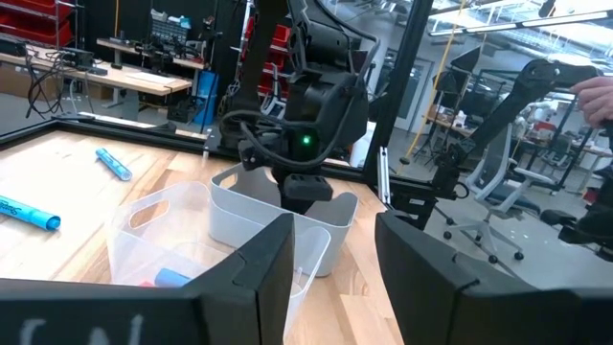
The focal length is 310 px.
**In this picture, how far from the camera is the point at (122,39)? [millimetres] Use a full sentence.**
From the viewpoint of this photo, the point at (122,39) is 3841 mm away.

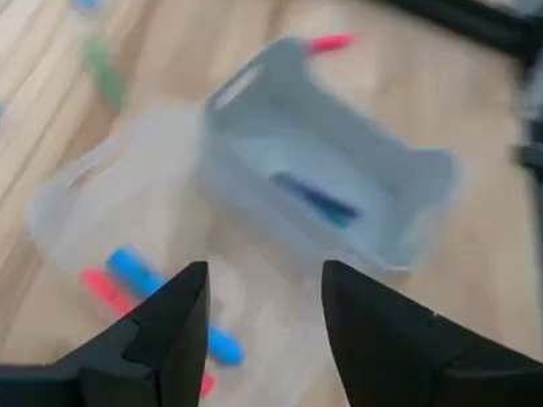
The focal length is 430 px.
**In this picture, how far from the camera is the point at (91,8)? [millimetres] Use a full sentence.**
From the viewpoint of this photo, the point at (91,8) is 426 mm away.

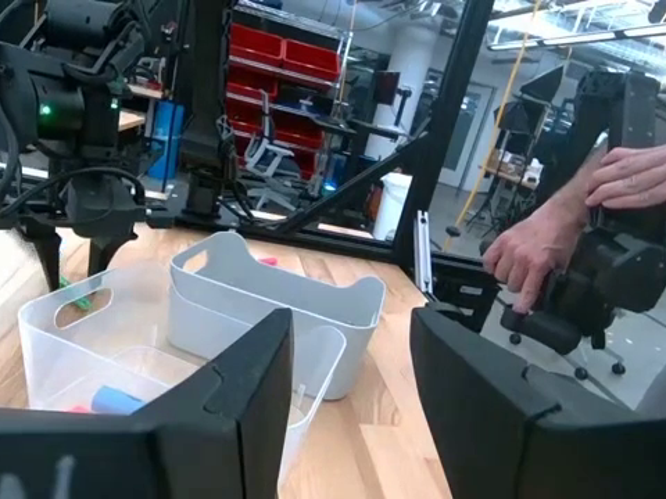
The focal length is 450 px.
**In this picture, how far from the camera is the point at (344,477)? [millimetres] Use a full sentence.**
From the viewpoint of this photo, the point at (344,477) is 320 mm away.

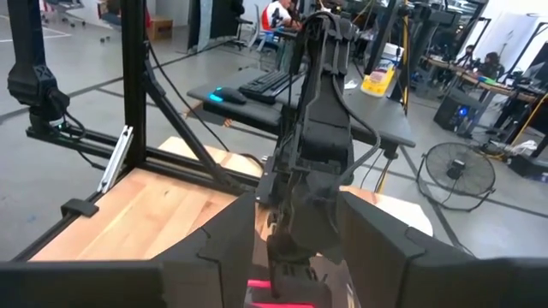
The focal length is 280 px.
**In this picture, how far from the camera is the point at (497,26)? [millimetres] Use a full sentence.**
From the viewpoint of this photo, the point at (497,26) is 4668 mm away.

